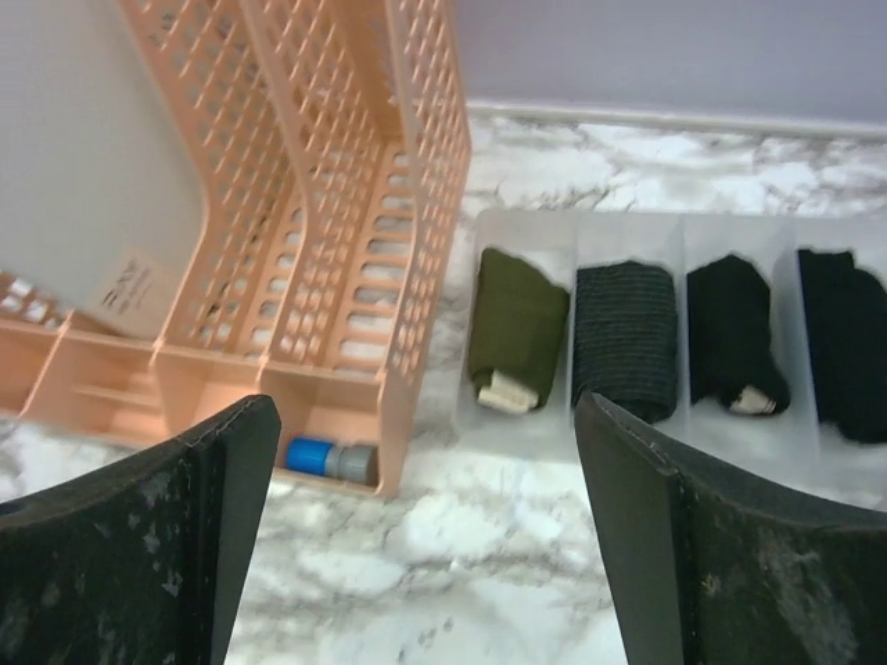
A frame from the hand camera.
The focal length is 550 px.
[request] Teleop here, how wide is the olive cloth seen at <519, 322> so I can set the jaws, in inches?
[reply] roughly 2.5 inches
[request] Work out how far the olive cloth seen at <519, 322> is from the camera's viewpoint. Measure in inches.
[reply] roughly 14.6 inches
[request] What would the olive cloth seen at <519, 322> measure tip to tip, in inches?
[reply] roughly 4.3 inches
